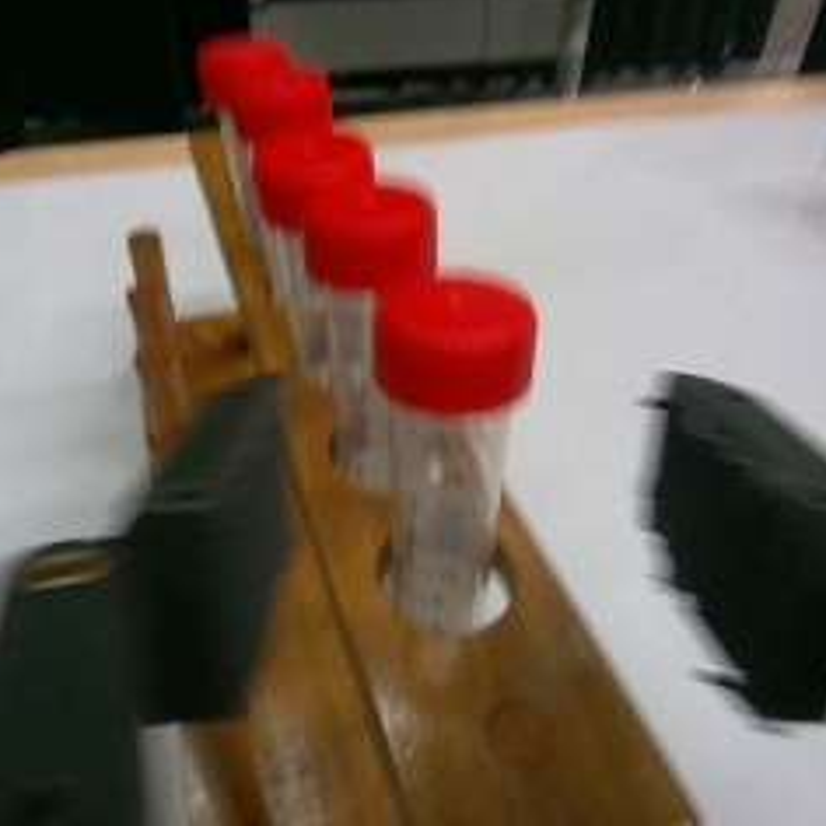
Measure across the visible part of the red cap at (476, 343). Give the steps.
True span ~ 2.0 cm
Edges: (376, 343), (533, 343)
Span in the image = 533 - 376 = 157 px
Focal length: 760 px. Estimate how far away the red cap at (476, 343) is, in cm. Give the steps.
Distance from the camera = focal length * true span / span in the image = 760 * 2.0 / 157 = 9.7 cm
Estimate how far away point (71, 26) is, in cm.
164.2
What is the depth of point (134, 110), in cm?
167.8
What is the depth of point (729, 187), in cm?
43.9
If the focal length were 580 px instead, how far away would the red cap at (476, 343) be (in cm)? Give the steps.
Distance from the camera = focal length * true span / span in the image = 580 * 2.0 / 157 = 7.4 cm
